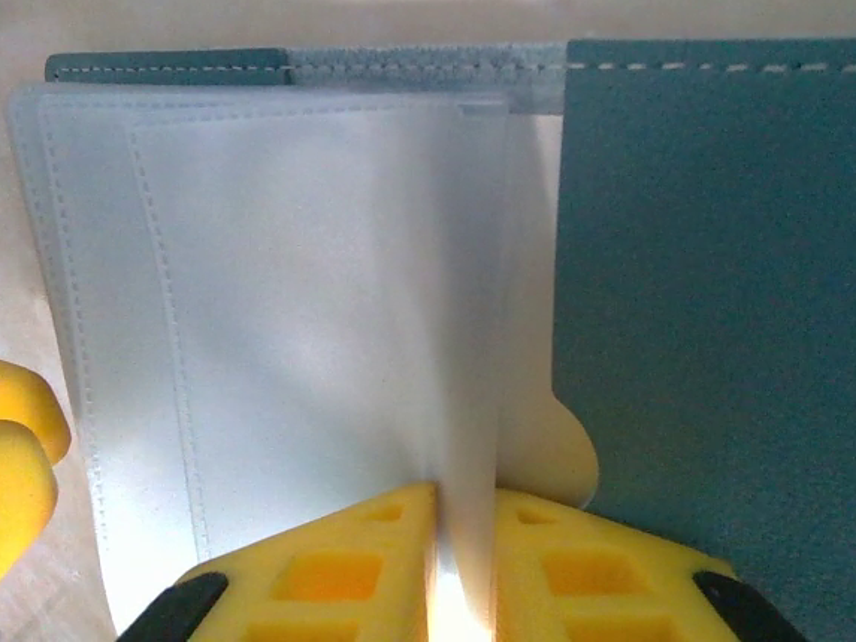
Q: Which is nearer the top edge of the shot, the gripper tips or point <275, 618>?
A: the gripper tips
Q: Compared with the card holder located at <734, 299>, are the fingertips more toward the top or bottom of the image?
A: bottom
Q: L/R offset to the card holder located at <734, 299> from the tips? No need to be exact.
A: right by 1 inch
